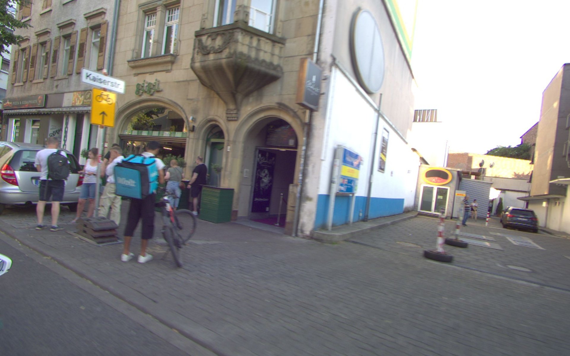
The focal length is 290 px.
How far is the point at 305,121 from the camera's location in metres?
7.72

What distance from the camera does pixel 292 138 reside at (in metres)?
8.73

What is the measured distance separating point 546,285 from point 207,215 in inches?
310

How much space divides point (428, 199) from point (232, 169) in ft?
60.8

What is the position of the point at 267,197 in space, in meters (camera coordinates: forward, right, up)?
(10.22, -0.64, -0.38)

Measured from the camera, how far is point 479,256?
7.76 m

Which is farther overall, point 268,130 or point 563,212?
point 563,212

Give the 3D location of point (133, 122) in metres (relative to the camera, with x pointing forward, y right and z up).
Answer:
(12.71, -6.61, 2.65)

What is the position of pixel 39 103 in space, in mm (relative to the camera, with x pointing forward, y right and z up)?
(15521, -13097, 4196)

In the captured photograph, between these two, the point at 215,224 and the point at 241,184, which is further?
the point at 241,184

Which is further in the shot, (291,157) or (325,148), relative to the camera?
(291,157)

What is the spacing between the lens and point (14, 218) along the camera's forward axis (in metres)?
6.33

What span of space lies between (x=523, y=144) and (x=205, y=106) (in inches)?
3728

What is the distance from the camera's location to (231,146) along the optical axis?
29.3 ft

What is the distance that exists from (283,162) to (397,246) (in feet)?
16.9

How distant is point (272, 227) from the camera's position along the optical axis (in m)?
8.85

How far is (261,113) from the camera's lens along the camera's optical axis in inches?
339

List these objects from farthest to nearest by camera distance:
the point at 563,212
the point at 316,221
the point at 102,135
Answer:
the point at 563,212 → the point at 102,135 → the point at 316,221

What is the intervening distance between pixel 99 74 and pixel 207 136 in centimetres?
476

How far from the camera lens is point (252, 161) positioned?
31.2ft

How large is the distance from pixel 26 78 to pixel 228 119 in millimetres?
16221

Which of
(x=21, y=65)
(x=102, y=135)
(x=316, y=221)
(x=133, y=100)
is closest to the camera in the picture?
(x=316, y=221)

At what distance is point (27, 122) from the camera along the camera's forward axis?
55.3 ft
